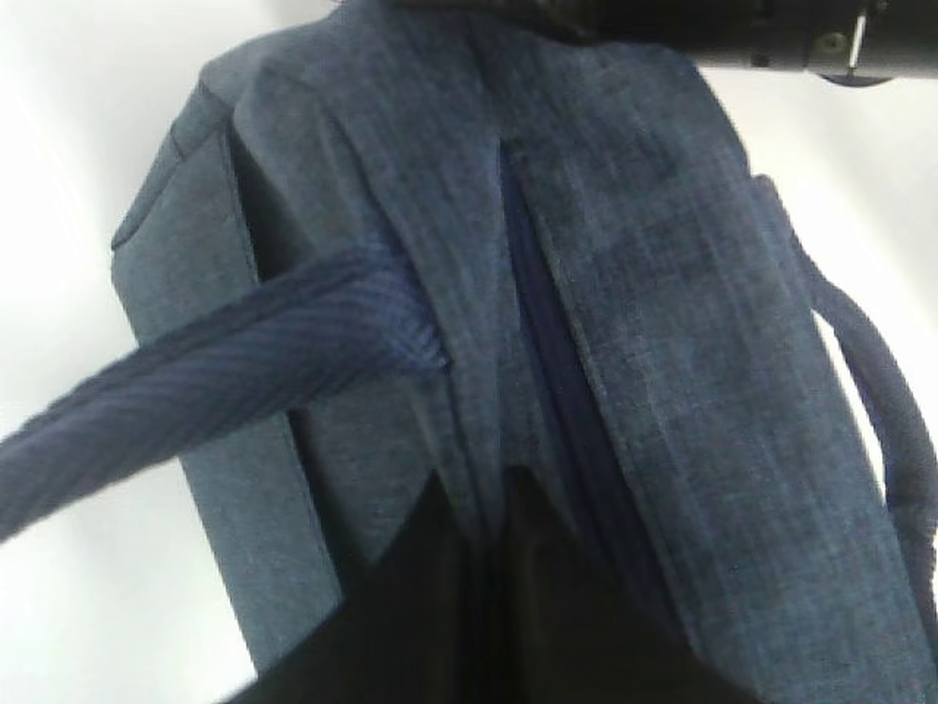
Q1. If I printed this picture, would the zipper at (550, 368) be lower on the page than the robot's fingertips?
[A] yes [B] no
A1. B

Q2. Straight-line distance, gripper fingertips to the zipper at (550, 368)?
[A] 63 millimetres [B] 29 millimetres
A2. B

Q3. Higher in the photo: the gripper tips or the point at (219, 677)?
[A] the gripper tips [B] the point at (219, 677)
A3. A

